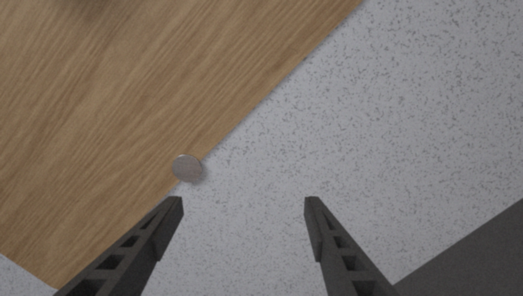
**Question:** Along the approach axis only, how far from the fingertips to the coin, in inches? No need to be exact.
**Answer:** 3 inches

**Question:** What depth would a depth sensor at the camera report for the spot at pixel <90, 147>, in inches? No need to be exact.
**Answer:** 8 inches

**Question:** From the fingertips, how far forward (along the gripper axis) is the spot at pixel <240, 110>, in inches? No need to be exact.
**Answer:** 3 inches

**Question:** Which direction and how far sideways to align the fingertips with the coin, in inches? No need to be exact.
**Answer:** 2 inches to the left

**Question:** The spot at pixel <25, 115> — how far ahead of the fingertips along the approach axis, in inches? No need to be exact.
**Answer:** 3 inches

